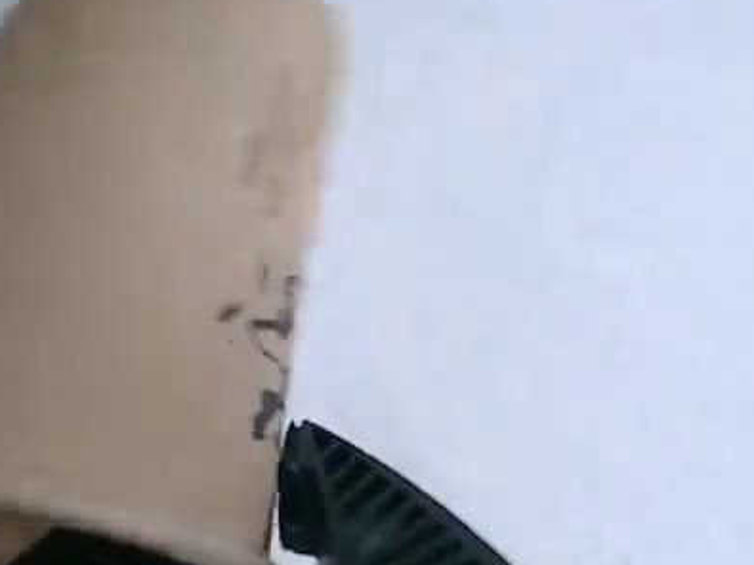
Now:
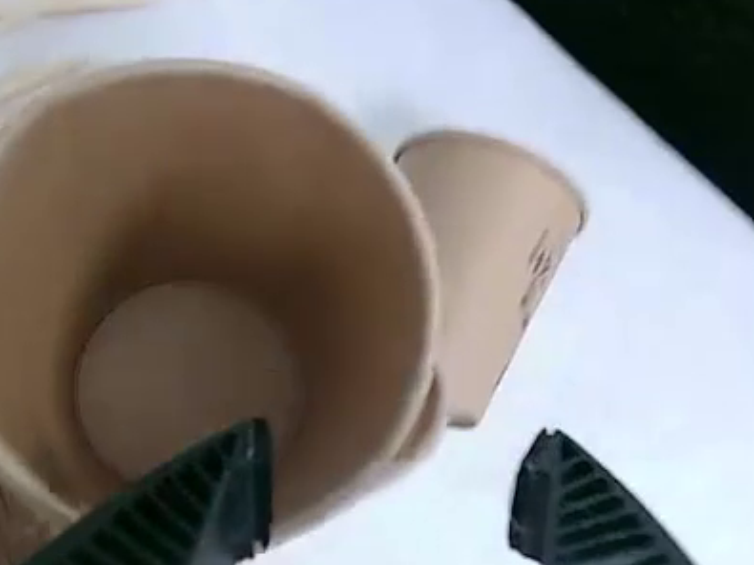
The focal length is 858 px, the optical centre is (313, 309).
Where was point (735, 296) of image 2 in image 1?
out of view
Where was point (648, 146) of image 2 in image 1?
out of view
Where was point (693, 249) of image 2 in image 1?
out of view
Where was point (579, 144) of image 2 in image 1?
out of view
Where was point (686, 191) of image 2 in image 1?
out of view
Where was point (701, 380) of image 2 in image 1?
out of view
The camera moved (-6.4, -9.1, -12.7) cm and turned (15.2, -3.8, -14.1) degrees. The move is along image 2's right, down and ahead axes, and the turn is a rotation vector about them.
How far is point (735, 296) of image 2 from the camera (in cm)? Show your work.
Match in image 1: out of view, so can't triangulate
Depth ≈ 40.0 cm
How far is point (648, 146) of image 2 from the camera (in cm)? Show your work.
Match in image 1: out of view, so can't triangulate
Depth ≈ 41.7 cm
